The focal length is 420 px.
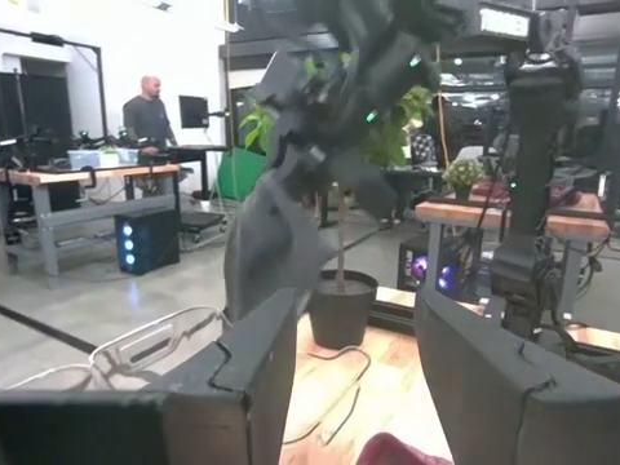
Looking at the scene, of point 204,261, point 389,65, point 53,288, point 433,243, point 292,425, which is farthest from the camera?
point 204,261

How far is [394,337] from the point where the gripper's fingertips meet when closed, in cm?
61.5

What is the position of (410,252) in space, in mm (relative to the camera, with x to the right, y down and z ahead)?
(628, 126, 2611)

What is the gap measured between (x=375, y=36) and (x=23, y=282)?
3.636 metres

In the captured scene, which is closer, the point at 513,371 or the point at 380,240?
the point at 513,371

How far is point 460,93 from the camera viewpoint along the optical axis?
13.027ft

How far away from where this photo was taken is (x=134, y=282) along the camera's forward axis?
3208 mm

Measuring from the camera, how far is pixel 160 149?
371.6cm

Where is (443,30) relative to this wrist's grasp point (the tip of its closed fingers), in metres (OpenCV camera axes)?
(0.107, -0.201, 0.262)

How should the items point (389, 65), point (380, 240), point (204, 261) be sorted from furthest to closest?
point (380, 240) → point (204, 261) → point (389, 65)

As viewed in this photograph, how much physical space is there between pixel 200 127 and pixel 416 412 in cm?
420.3

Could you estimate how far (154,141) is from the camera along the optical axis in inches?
146.83

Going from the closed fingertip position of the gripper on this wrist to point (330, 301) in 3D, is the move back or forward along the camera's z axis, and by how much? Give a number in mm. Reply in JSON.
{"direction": "forward", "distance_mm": 512}

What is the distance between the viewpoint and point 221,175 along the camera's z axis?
15.499ft

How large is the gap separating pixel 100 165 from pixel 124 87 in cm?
117.8

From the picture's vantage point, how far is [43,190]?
301.0 centimetres

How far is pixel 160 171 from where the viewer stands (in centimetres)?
355.4

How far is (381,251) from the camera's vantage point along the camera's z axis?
3932mm

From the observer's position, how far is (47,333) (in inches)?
95.29

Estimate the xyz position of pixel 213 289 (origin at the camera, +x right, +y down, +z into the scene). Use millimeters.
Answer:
(-704, 422, 3085)

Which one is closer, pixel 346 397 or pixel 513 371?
pixel 513 371

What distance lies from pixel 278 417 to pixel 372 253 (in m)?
3.807

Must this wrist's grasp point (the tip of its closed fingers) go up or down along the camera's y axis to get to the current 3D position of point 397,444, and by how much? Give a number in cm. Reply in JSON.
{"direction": "down", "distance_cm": 15.0}

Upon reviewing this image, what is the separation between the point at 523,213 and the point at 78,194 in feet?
11.705

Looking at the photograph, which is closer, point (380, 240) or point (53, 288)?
point (53, 288)

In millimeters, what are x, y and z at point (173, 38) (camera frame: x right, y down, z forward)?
(-1404, -2006, 4348)

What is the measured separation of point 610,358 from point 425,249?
1.966 meters
